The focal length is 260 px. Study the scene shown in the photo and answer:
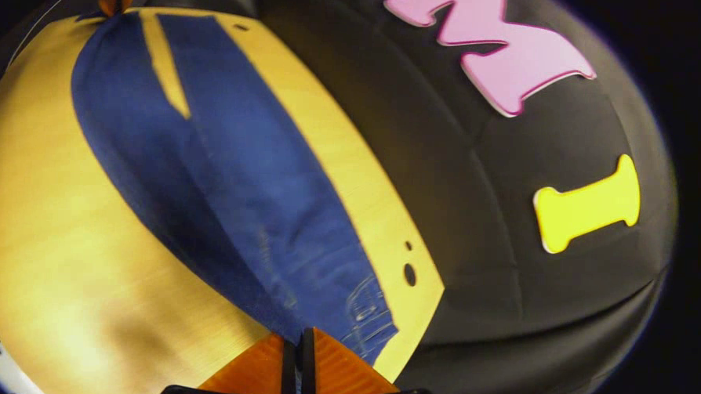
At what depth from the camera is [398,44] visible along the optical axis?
1.495 feet

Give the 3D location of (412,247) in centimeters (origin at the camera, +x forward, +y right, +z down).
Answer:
(58.4, 15.4, 13.2)

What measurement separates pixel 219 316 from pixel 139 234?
127 mm

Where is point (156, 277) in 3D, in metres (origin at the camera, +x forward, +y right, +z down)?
(0.166, -0.175, 0.082)

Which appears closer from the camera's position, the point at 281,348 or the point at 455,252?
the point at 281,348

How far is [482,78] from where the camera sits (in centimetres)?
38.4

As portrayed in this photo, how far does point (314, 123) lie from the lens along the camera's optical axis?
515mm

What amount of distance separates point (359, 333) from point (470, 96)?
51.8cm

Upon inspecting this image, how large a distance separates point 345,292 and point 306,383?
279 mm

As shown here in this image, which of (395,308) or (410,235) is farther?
(410,235)

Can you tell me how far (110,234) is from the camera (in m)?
0.148

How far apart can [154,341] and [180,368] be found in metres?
0.040

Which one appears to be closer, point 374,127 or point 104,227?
point 104,227

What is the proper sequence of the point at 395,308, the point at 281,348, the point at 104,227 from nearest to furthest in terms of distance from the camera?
the point at 281,348, the point at 104,227, the point at 395,308

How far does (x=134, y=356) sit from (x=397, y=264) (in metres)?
0.482

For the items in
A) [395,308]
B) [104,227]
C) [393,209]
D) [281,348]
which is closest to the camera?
[281,348]

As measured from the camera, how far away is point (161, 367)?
12.1cm

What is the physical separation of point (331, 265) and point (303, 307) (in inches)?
3.39

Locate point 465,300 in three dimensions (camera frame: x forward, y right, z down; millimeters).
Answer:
(592, 336, 306)

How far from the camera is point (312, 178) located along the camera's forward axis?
407 millimetres

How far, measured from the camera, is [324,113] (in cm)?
57.0

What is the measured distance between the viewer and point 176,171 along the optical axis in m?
0.245

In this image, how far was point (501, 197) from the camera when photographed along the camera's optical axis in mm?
463
